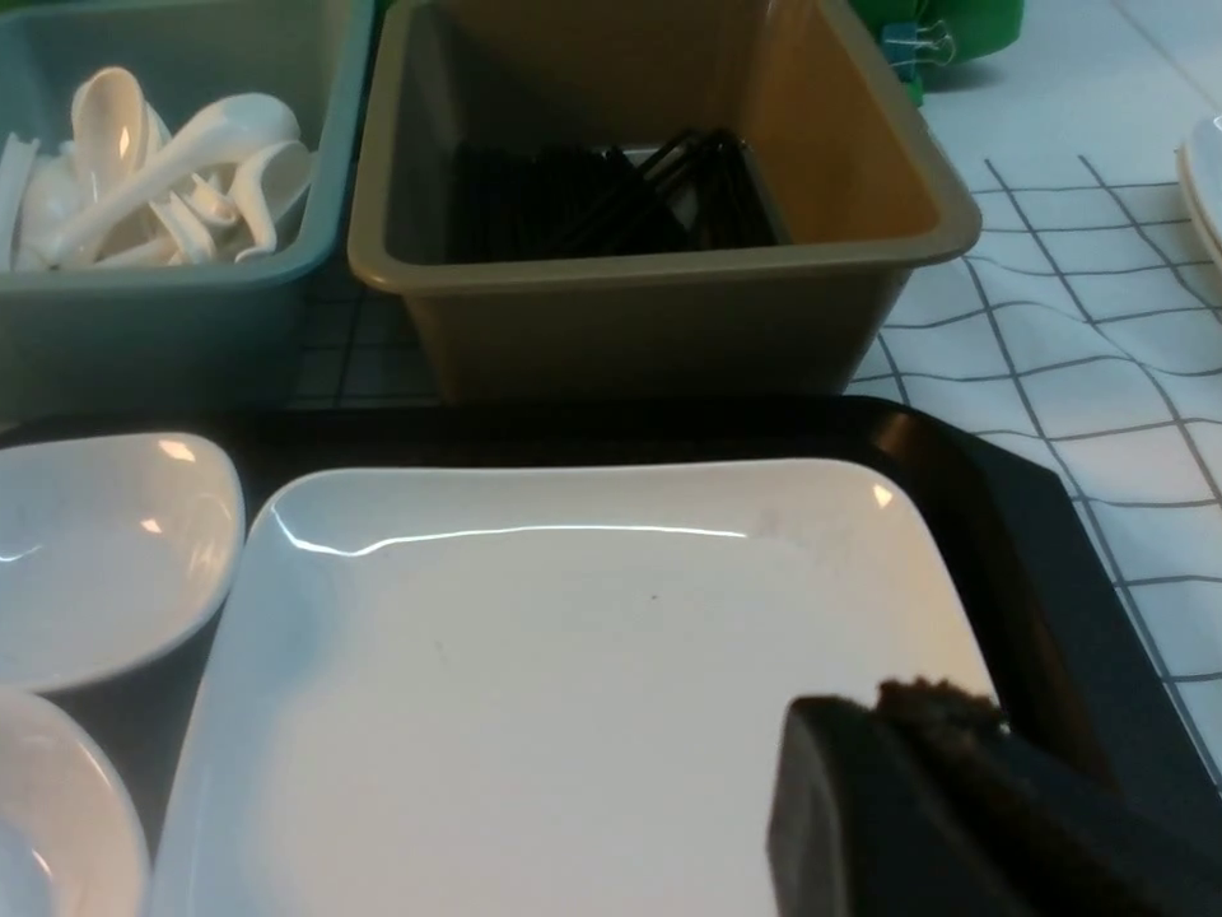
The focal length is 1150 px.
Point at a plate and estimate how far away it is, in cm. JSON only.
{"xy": [523, 645], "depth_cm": 40.9}
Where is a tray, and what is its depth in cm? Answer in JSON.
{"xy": [1072, 673], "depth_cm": 34.2}
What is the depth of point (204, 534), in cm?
43.6
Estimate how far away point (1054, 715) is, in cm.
34.5
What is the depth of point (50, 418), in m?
0.523
